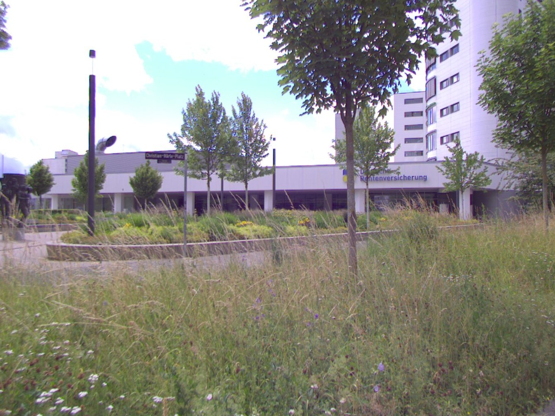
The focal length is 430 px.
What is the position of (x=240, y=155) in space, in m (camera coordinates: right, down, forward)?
(-2.03, -2.79, 23.52)

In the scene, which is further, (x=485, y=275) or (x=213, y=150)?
(x=213, y=150)

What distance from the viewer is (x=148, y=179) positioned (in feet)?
136

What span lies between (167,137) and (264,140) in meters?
5.97

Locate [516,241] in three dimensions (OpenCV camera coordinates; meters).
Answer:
(4.35, 0.58, 7.88)

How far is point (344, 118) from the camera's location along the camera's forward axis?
5.88 meters

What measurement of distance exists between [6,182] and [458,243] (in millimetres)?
22371

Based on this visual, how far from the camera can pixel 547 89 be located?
10657 millimetres

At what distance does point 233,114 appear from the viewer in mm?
22999

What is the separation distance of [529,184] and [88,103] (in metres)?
18.3

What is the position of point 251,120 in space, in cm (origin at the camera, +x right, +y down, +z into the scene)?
(-135, -443, 2247)

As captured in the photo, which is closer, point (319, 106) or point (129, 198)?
point (319, 106)

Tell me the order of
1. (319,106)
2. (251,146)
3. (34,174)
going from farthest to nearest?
(34,174)
(251,146)
(319,106)

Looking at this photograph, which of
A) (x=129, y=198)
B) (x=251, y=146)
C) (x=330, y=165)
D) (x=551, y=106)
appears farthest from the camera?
(x=129, y=198)

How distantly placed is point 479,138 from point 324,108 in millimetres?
45220

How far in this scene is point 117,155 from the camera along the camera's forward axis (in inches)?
2452

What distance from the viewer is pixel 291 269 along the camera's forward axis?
264 inches

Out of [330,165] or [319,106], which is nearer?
[319,106]

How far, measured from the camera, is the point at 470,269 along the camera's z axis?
6.43m

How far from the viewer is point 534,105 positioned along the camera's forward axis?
1222cm

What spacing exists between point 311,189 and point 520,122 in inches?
1456

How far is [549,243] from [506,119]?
19.5 ft

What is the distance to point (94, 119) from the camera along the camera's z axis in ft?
44.4
